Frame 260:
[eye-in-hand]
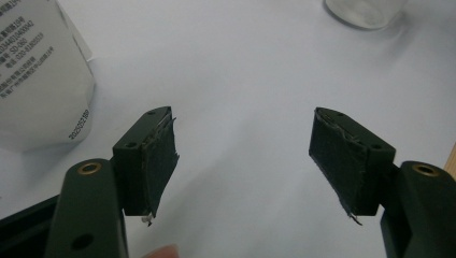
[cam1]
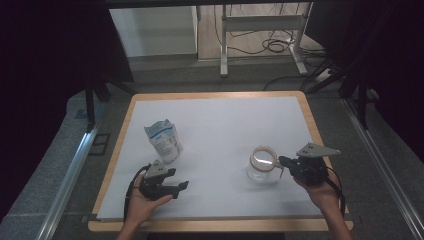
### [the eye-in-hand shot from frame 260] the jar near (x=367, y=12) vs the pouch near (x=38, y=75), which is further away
jar

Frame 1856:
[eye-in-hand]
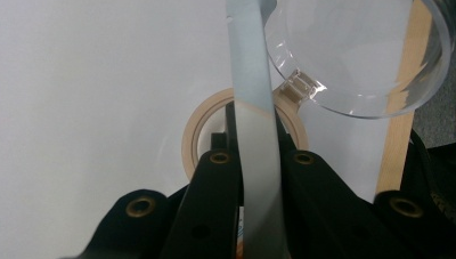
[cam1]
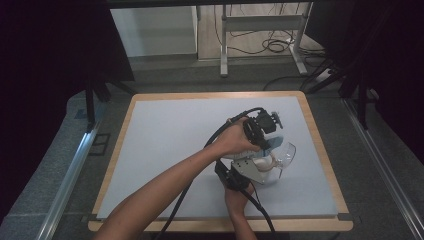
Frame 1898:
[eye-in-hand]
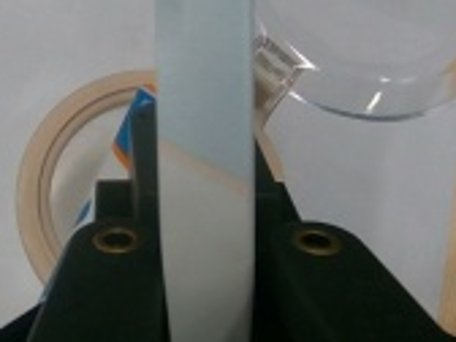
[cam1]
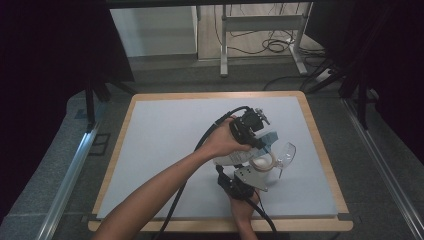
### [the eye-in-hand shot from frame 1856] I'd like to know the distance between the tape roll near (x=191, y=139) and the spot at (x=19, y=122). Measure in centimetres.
20.7

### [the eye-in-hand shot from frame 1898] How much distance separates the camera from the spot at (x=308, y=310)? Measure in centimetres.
6.9

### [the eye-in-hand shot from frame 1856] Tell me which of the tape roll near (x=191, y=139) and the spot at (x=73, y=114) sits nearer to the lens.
tape roll near (x=191, y=139)

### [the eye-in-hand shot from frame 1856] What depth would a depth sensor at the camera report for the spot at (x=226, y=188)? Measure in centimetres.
6.7

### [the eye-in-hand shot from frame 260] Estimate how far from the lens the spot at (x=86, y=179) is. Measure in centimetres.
6.7

